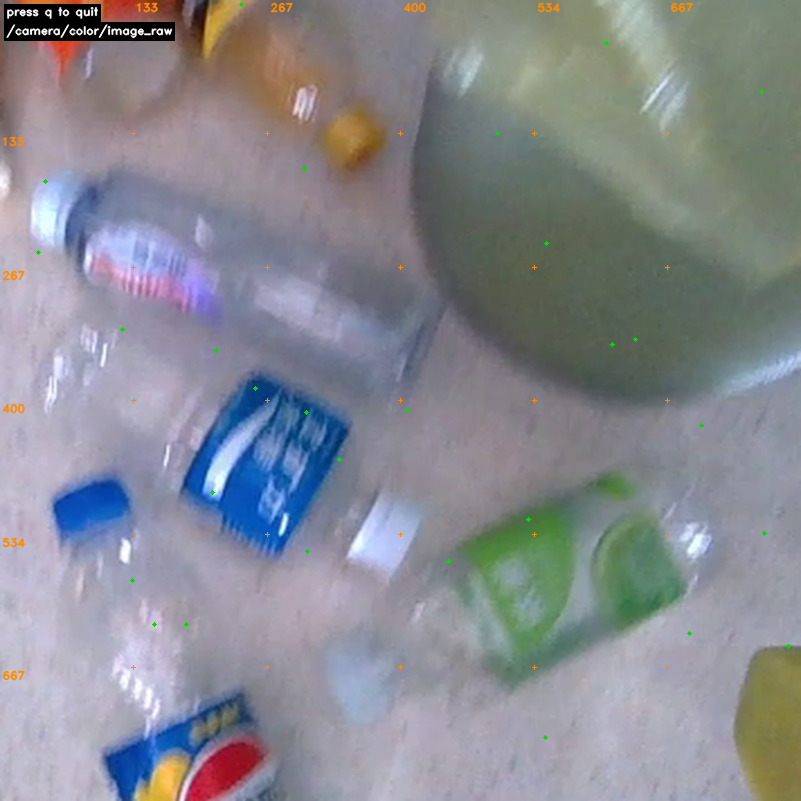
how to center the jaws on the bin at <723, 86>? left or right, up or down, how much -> That's 7.3 cm to the right and 4.7 cm up.
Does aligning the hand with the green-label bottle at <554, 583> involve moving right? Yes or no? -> yes
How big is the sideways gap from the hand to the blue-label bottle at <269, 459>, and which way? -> That's 2.2 cm to the left.
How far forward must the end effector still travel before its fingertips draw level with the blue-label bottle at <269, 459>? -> Something like 21.1 cm.
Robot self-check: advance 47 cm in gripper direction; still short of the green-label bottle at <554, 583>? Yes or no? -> no
